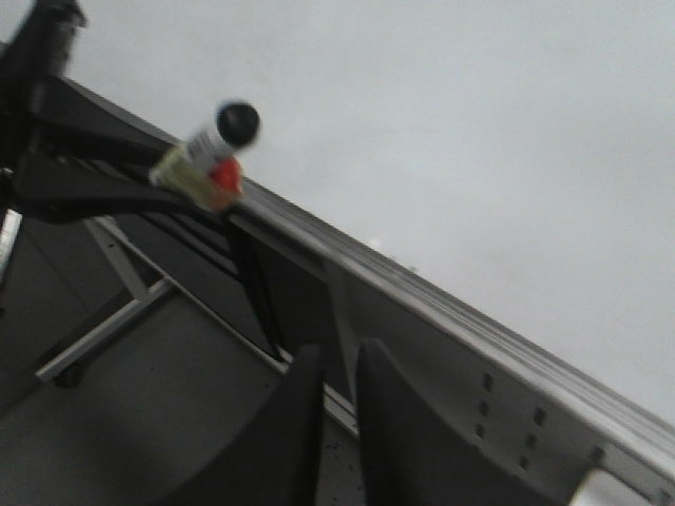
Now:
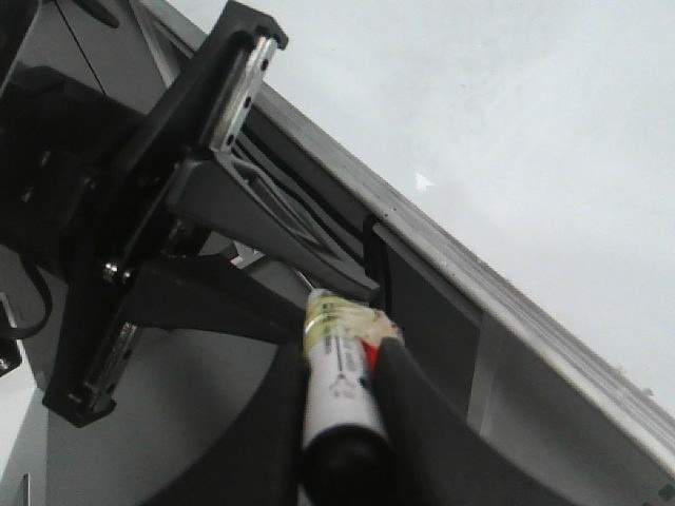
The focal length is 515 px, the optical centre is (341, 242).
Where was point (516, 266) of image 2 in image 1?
[313, 199]
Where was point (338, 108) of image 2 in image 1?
[157, 102]
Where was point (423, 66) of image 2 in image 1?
[219, 53]
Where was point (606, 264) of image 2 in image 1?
[372, 179]
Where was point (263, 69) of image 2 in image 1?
moved
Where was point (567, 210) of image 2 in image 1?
[340, 145]
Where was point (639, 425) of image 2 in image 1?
[410, 294]
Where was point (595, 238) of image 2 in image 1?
[362, 162]
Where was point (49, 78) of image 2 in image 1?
moved
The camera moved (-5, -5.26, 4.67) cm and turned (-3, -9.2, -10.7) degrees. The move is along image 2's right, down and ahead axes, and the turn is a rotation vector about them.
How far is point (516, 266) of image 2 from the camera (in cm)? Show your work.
In image 1: (313, 199)
Lens distortion: small
Without the rotation = (313, 199) rotated by (3, 9.2, 10.7) degrees = (407, 175)
Shift in x = 407 - 516 = -109 px
Pixels from centre = 407 - 341 = 66 px
Depth = (focal length * move right - pixels from centre * move ahead) / shift = (515 * (-5) - 66 * 4.67) / (-109) = (-2575 - 308.22) / (-109) = -2883.22 / (-109) = 26.5 cm
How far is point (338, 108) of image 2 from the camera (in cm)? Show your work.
In image 1: (157, 102)
Lens distortion: small
Without the rotation = (157, 102) rotated by (3, 9.2, 10.7) degrees = (274, 55)
Shift in x = 274 - 338 = -64 px
Pixels from centre = 274 - 341 = -67 px
Depth = (focal length * move right - pixels from centre * move ahead) / shift = (515 * (-5) - (-67) * 4.67) / (-64) = (-2575 - (-312.89)) / (-64) = -2262.11 / (-64) = 35.3 cm
